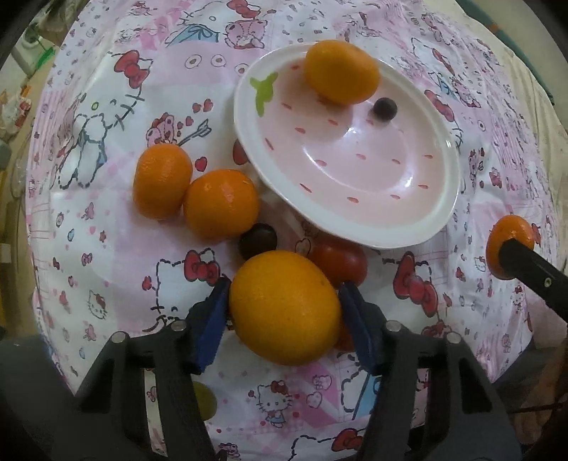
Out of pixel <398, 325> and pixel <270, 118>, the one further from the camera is pixel <270, 118>.
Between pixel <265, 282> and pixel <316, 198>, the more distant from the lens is pixel <316, 198>.
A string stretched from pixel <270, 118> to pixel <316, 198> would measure 7.0 centimetres.
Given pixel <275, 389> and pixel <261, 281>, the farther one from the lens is pixel <275, 389>.
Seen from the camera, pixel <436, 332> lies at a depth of 13.4 centimetres.
